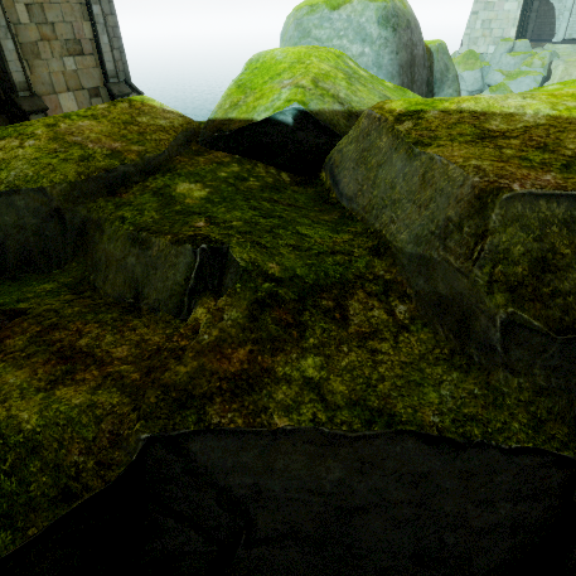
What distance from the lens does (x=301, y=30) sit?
6690 mm

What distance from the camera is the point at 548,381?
1.56 m

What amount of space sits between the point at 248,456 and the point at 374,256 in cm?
114

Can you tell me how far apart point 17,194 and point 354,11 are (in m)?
6.03

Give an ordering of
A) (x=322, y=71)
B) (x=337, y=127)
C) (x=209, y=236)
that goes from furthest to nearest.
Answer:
1. (x=322, y=71)
2. (x=337, y=127)
3. (x=209, y=236)

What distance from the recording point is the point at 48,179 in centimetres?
259

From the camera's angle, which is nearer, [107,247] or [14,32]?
[107,247]

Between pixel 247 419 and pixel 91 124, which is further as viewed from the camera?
pixel 91 124

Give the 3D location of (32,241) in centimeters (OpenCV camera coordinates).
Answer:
(-167, -31, 261)

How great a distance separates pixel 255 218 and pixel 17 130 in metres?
2.21

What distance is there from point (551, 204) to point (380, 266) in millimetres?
776

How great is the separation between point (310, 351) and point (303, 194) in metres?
1.63

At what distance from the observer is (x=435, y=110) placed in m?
2.34

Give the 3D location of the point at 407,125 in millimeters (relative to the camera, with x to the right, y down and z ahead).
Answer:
(694, -944, 2280)

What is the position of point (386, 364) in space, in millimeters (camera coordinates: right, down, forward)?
(401, 309, 1667)

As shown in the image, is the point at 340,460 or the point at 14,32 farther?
the point at 14,32

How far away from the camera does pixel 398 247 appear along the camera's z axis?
2.00 metres

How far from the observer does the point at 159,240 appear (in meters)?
2.24

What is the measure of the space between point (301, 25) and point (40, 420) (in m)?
7.30

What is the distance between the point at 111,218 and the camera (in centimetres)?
258

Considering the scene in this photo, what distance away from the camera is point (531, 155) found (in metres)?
1.81

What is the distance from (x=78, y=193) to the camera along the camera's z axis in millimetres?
2657

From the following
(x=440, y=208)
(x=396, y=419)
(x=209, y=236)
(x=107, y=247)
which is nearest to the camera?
(x=396, y=419)
